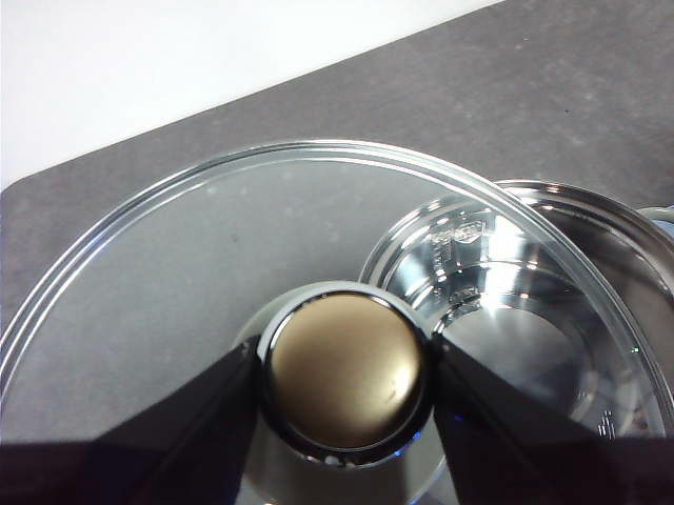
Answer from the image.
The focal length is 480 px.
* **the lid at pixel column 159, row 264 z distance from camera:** 0.599 m
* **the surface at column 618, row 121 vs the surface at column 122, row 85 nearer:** The surface at column 618, row 121
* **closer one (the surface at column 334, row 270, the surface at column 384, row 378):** The surface at column 384, row 378
